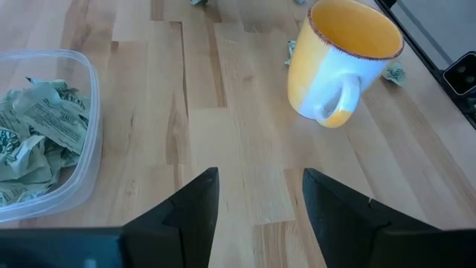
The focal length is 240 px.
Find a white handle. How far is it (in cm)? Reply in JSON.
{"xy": [332, 119], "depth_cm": 20.5}
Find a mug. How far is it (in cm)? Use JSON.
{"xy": [346, 39], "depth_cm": 25.2}
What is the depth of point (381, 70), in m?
0.199
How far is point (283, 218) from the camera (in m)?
0.214
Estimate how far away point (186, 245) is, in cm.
6.1
